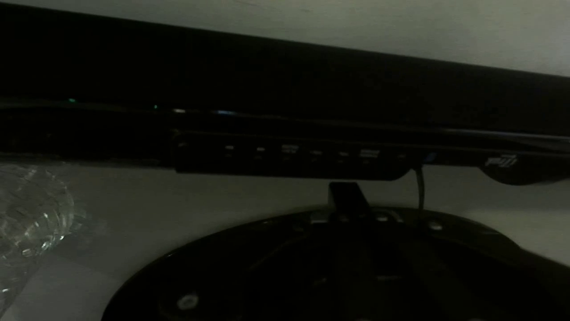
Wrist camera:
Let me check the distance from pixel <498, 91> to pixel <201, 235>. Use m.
0.224 m
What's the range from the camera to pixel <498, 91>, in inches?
7.6 in
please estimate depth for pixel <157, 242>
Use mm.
250 mm
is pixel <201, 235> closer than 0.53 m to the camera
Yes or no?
yes
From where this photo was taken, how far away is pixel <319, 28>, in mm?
216 mm
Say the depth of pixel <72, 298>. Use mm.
256 mm
